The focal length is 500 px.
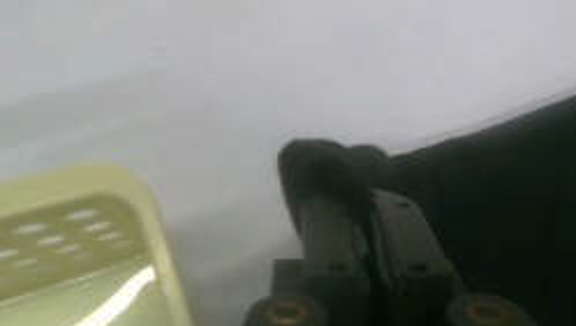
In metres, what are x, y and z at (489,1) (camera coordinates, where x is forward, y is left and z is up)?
(0.274, -0.109, 0.087)

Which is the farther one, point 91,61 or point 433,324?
point 91,61

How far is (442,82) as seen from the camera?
0.258m

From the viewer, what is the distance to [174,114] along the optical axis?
0.787ft

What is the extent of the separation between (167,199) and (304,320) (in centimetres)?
16.9

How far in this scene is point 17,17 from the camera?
0.245m

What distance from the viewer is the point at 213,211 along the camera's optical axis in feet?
0.751

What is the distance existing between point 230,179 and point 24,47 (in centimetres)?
11.4

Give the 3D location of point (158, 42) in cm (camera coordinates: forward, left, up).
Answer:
(24.9, 6.2, 5.7)

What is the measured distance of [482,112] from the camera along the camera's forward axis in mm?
255

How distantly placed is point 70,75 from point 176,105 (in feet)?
0.166

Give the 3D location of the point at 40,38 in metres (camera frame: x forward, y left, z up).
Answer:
(0.244, 0.116, 0.058)

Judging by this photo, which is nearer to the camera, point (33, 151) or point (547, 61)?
point (33, 151)

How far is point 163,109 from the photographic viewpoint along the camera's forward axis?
0.240 m

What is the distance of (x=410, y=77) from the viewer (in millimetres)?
257

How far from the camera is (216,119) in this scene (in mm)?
241

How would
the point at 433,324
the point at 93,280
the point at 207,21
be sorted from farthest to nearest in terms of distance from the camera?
the point at 207,21, the point at 93,280, the point at 433,324

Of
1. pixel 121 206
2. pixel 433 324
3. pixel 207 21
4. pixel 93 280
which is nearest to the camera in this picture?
pixel 433 324

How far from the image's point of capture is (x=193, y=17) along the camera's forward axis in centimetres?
25.4

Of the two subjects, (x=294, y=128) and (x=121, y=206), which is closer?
(x=121, y=206)

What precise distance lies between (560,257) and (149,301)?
184 mm

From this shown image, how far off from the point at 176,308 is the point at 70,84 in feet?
0.484

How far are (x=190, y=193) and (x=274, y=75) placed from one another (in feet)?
0.232
